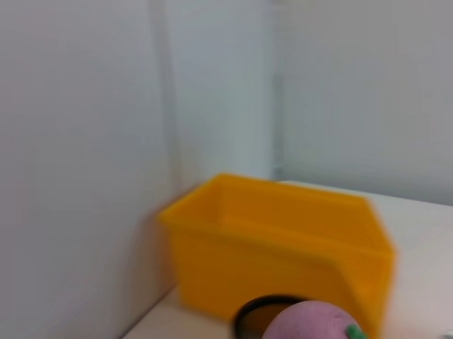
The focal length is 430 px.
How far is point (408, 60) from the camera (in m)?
0.708
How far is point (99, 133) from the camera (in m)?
0.380
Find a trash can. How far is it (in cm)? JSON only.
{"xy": [283, 247], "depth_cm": 37.7}
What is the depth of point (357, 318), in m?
0.363
